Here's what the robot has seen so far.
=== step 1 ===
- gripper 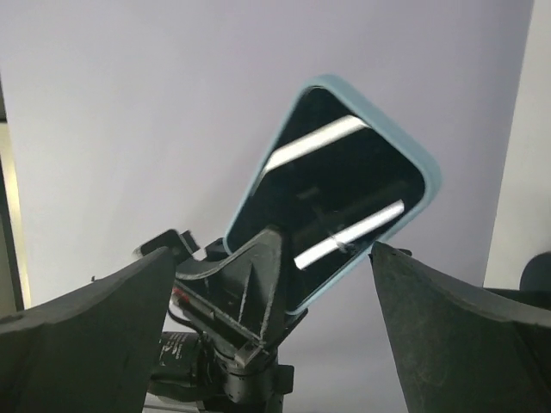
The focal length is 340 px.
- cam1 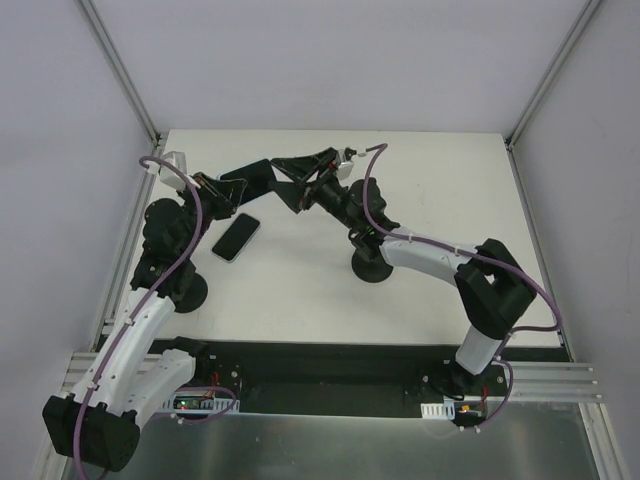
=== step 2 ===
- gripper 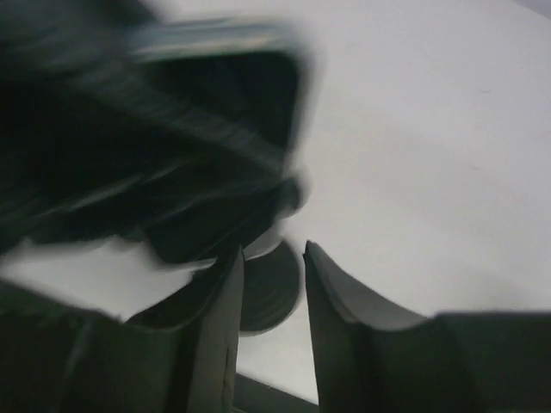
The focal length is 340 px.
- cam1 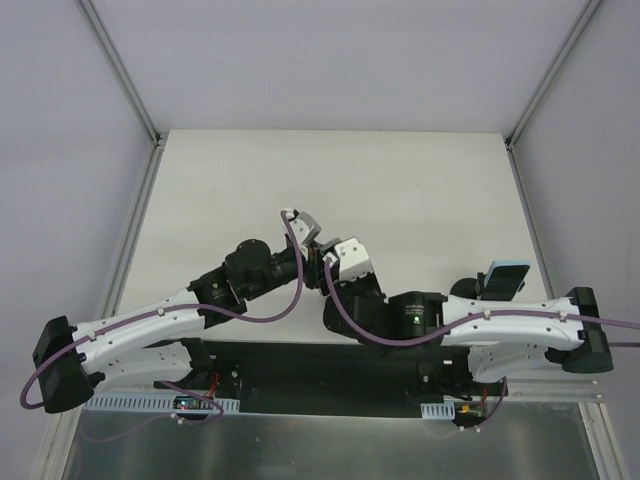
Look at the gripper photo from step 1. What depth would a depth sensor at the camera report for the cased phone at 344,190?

15.8cm

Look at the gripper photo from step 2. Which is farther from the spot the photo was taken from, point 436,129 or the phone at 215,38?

Point 436,129

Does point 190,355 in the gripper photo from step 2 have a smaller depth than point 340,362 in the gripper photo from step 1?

Yep

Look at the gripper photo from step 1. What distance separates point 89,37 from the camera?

60.7cm

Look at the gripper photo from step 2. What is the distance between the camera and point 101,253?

33.9cm

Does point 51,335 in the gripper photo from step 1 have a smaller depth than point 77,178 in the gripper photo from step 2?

Yep

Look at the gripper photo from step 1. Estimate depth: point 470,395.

7.4cm

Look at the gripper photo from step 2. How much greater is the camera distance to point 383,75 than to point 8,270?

15.2cm

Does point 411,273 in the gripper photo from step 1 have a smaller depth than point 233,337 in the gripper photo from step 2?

Yep

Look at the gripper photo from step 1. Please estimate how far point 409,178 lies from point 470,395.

8.0cm

